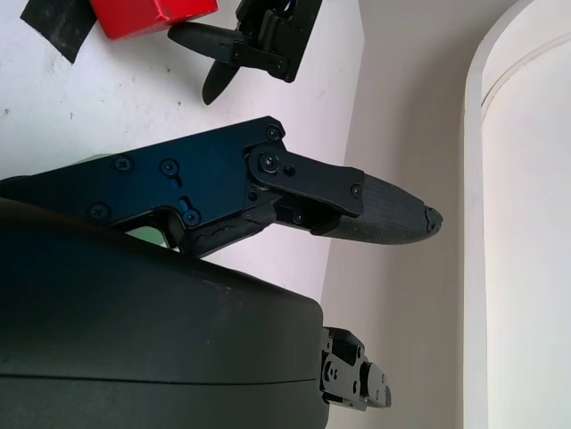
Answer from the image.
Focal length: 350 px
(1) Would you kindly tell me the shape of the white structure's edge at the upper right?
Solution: Curved, like an arch
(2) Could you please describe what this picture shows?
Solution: It is a close-up view of black robotic gripper parts over a pale surface, with part of a red object near the top edge and a curved white structure on the right.
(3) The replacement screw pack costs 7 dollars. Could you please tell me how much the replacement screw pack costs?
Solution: 7 dollars
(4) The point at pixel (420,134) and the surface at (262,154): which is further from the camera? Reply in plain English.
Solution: The point at pixel (420,134) lies farther out.
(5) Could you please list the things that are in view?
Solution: In view are black mechanical gripper parts, a red object, a black strip, a bit of something green, a pale surface and a curved white structure.
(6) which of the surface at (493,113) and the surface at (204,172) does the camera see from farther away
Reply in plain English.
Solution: The surface at (493,113) lies farther out.
